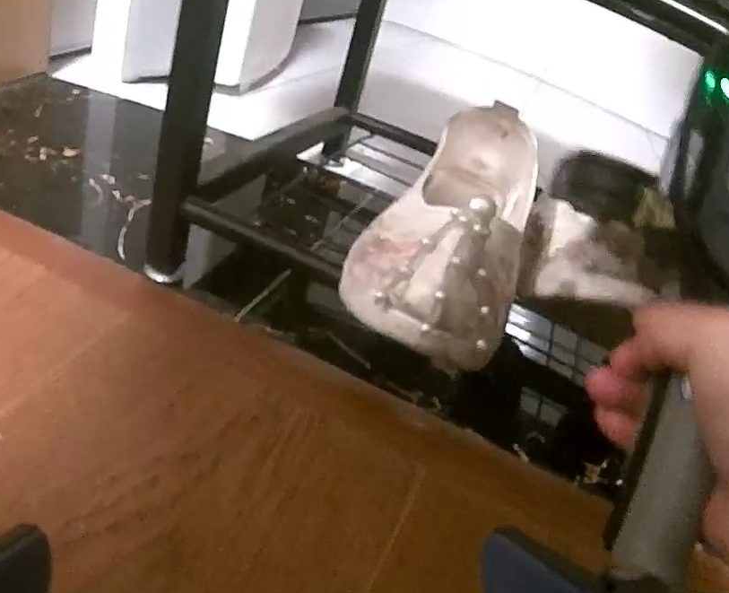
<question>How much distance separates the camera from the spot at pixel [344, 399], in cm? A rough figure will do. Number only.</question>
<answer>37</answer>
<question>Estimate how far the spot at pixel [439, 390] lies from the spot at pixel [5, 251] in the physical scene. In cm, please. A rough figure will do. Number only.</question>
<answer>29</answer>
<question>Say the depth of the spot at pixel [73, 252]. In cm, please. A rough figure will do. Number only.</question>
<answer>41</answer>
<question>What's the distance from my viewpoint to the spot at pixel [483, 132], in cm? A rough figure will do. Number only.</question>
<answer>42</answer>
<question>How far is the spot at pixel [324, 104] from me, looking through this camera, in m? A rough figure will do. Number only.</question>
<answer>0.86</answer>
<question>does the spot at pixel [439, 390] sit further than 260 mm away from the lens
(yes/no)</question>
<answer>yes</answer>
